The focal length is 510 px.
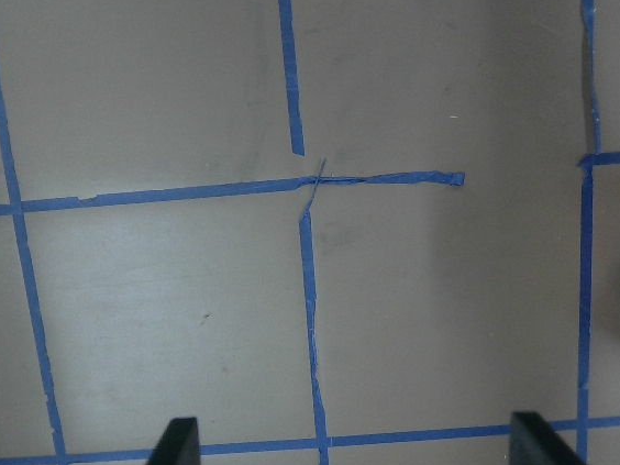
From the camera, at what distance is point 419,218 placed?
0.433 metres

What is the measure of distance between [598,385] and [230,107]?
1.342 feet

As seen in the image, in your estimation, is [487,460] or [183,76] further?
[487,460]

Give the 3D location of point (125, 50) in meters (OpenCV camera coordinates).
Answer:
(-0.149, -0.147, 0.413)

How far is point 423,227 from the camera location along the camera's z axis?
1.423 ft

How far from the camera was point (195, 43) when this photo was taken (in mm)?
411

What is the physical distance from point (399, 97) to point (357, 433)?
0.997 ft

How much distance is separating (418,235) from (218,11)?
0.246 metres

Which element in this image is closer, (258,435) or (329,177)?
(329,177)

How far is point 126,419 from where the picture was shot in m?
0.474

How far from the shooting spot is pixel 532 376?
0.455 meters

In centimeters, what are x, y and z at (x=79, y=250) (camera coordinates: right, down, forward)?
(-20.0, 1.5, 44.4)

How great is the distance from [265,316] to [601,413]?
0.322m

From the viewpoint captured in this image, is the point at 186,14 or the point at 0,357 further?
the point at 0,357

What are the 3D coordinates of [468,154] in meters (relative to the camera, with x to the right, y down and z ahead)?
(0.132, -0.065, 0.422)

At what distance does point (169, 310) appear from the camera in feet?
1.487

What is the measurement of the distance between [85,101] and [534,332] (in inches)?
17.05

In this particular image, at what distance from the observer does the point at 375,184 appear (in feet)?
1.405

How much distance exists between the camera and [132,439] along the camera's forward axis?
0.477m

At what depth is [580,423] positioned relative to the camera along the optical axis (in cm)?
46.3

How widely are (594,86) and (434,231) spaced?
0.173 meters
